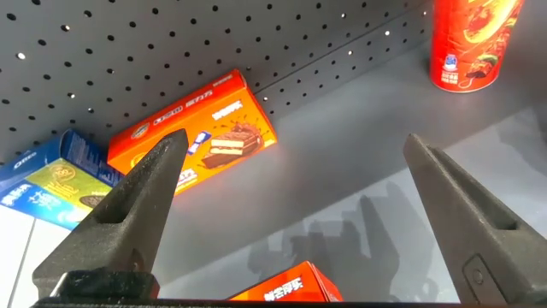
I'd like the distance from the camera to the blue box at 43,171. No need to be exact. Don't use digits. Twenty-seven centimetres
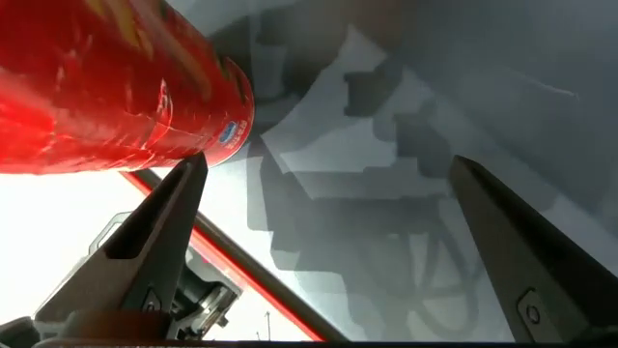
I'd like the distance from the camera to the can at 115,106. No need to be exact. Don't use digits. Seven centimetres
